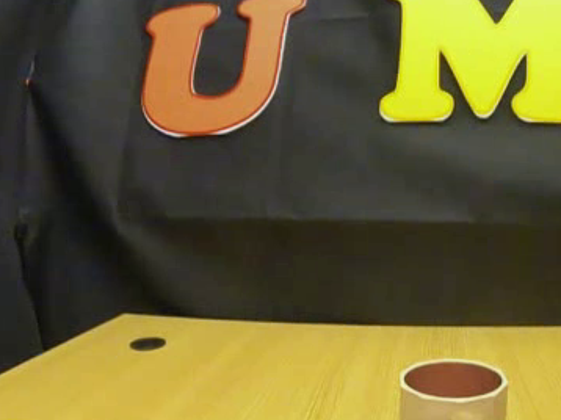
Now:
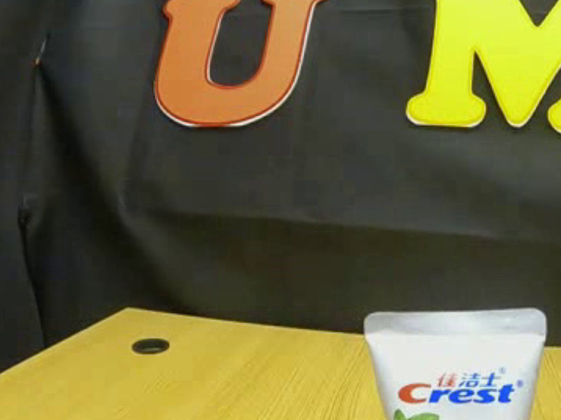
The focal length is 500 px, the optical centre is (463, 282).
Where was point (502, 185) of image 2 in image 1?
[473, 173]
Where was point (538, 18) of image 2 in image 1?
[497, 15]
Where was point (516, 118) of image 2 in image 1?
[482, 109]
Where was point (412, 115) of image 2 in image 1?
[385, 113]
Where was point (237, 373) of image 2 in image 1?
[229, 360]
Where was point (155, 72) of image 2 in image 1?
[142, 87]
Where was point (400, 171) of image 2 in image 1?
[376, 166]
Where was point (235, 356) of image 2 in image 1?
[228, 349]
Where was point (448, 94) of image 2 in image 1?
[418, 92]
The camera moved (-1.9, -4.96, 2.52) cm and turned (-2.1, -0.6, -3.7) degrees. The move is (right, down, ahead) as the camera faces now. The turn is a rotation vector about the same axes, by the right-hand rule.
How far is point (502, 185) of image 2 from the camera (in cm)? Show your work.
In image 1: (473, 173)
Lens distortion: too large to triangulate
Depth by eye: about 64.8 cm
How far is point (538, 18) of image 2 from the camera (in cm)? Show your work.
In image 1: (497, 15)
Lens distortion: too large to triangulate
Depth by eye: about 60.4 cm
